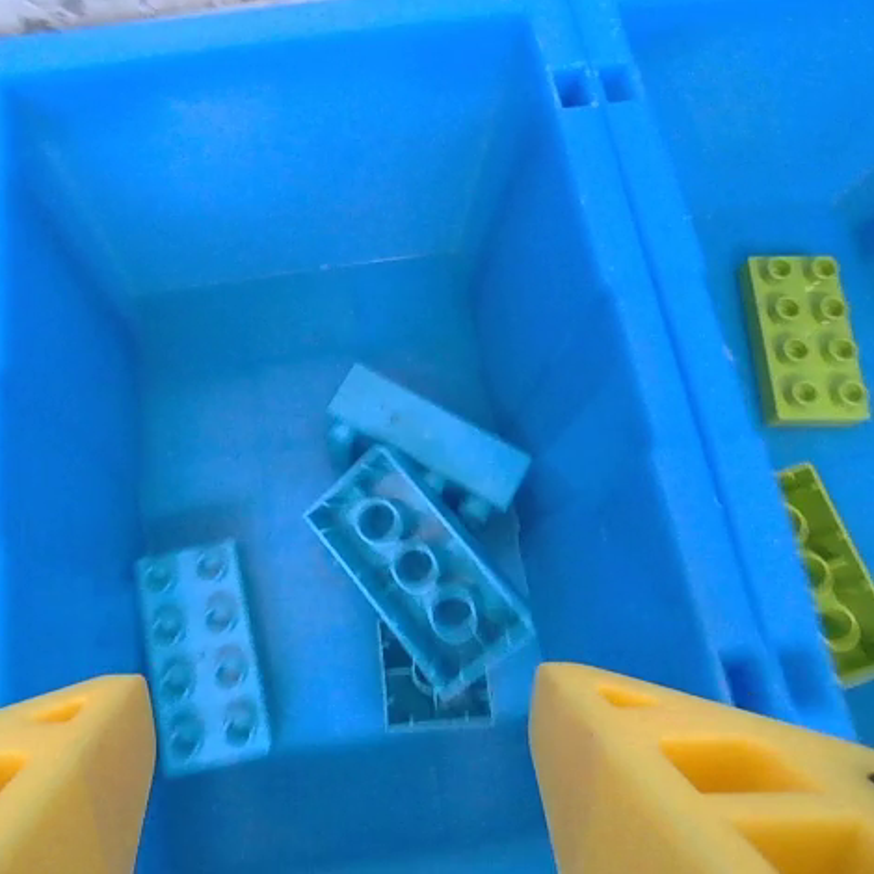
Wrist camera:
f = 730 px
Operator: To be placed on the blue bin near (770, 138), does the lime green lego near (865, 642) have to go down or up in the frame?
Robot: Up
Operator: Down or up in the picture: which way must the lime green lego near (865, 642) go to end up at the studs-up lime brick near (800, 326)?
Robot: Up
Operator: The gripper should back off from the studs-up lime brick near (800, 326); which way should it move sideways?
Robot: Left
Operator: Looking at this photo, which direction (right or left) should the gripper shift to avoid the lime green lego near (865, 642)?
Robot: Left
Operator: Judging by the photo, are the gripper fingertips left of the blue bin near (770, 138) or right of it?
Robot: Left
